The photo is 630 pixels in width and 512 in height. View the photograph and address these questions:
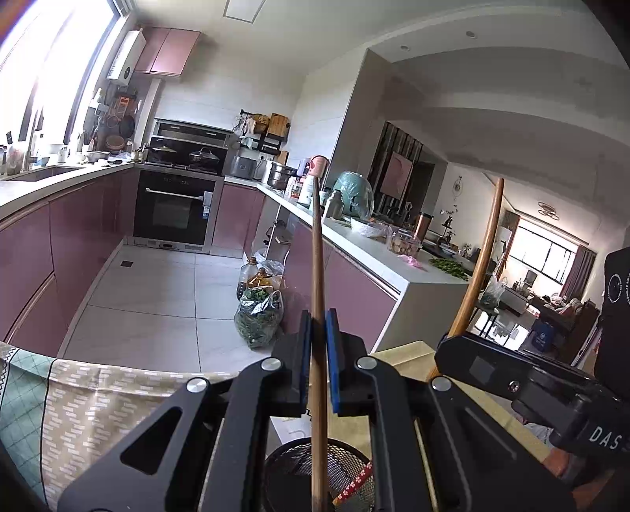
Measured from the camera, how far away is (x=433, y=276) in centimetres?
81.6

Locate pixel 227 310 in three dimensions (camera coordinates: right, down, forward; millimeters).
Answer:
(-631, 398, 1600)

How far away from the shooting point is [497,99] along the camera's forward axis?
142.7 cm

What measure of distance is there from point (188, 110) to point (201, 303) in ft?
6.882

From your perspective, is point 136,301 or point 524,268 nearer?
point 136,301

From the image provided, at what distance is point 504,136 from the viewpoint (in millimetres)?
1974

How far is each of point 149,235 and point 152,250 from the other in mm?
152

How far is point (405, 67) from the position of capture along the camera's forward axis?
1.759 m

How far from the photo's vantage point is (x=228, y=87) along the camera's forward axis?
213.8 cm

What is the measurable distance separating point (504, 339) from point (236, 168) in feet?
15.877

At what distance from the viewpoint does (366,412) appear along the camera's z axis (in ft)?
0.222

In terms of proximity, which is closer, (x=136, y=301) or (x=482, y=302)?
(x=136, y=301)

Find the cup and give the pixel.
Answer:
(338, 464)

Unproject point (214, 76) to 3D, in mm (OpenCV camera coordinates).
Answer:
(-1157, -2017, 2005)

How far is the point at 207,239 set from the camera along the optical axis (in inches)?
88.80

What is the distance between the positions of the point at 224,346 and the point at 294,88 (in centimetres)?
286.1

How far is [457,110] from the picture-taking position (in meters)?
1.962

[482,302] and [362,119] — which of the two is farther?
[482,302]
